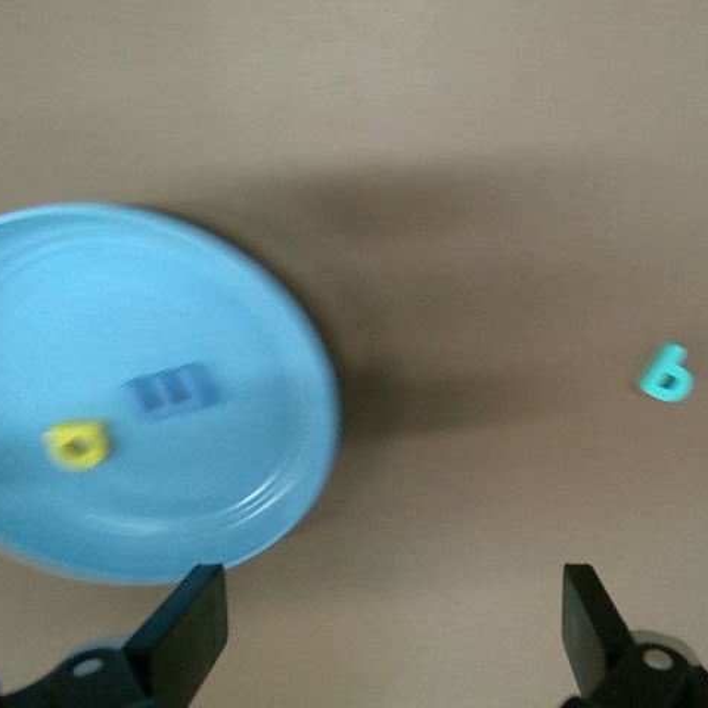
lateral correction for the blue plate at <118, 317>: left
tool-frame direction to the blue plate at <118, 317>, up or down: up
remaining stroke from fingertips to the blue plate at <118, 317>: 112 mm
